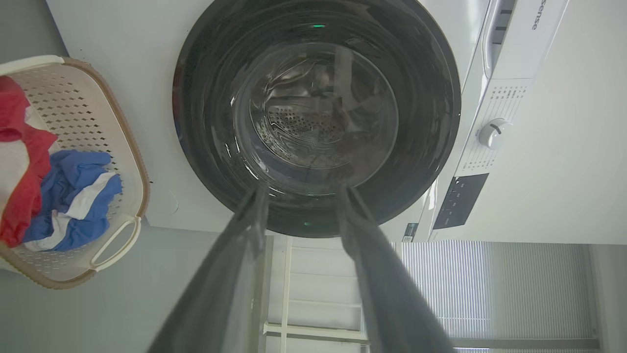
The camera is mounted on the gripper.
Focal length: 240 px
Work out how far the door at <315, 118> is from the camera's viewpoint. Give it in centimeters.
The camera is 50.1 centimeters from the door at <315, 118>.

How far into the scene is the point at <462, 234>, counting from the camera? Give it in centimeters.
That's 61.7 centimeters.

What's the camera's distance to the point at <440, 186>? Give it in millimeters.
I'd say 523 millimeters.

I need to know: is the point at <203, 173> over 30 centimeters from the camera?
yes

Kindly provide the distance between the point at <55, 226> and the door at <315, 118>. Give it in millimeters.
Close to 465 millimeters.

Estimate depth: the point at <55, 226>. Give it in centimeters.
34.4 centimeters from the camera.

